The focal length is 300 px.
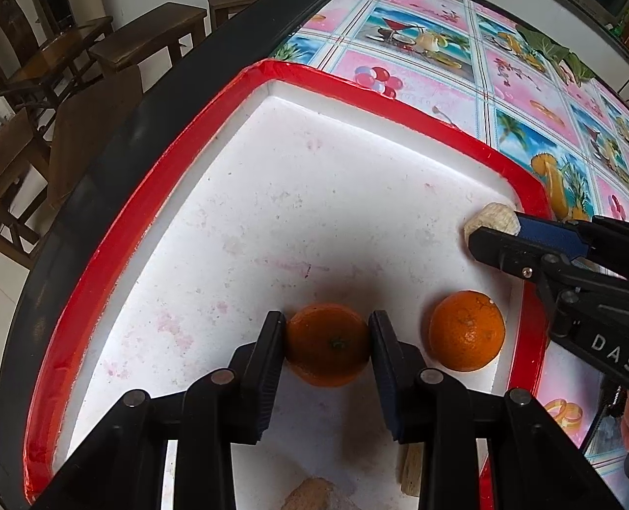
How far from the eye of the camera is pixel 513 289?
15.1cm

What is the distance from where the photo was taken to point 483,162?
0.162 meters

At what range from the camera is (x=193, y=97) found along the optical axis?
0.181 m

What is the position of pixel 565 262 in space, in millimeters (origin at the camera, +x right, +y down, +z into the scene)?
(101, 5, 91)

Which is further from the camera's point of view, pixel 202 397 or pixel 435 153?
pixel 435 153

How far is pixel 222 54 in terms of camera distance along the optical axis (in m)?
0.202

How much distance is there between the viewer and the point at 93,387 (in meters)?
0.110

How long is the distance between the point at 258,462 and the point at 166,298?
3.42 inches

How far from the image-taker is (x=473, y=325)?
0.109m

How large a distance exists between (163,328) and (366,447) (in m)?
0.107

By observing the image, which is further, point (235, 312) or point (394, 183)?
point (394, 183)

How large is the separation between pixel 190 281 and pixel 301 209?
67 millimetres

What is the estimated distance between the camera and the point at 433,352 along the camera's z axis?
123mm

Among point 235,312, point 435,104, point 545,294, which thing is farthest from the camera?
point 435,104

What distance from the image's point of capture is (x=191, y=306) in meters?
0.132

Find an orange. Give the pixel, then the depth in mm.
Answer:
(327, 352), 104 mm

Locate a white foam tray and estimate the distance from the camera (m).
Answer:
(263,214), 0.152 m

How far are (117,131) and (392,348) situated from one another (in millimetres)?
212

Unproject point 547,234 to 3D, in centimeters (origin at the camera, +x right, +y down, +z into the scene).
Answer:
(12.4, -1.0, 12.6)
